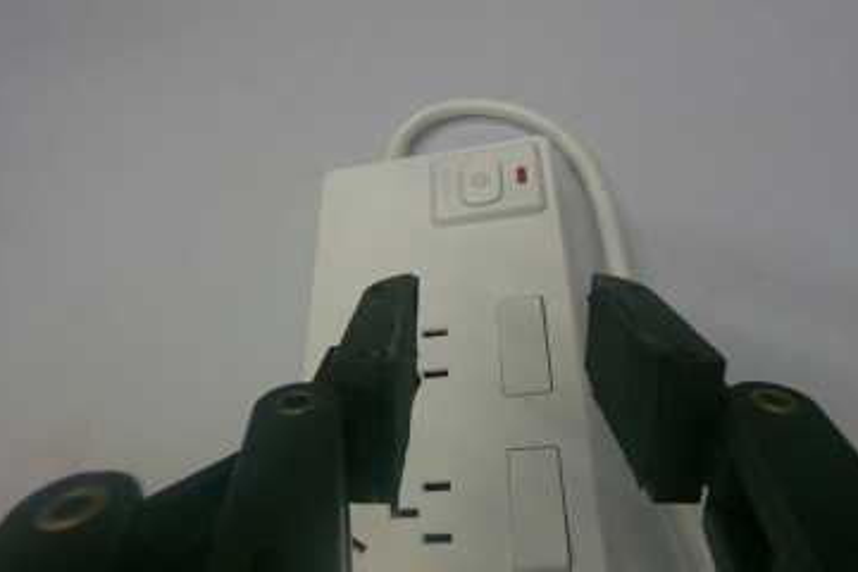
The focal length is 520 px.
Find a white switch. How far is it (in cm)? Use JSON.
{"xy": [532, 463], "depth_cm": 13.5}
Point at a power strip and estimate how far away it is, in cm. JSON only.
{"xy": [444, 218], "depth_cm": 17.2}
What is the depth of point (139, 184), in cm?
25.3
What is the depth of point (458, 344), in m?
0.15
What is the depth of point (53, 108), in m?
0.30
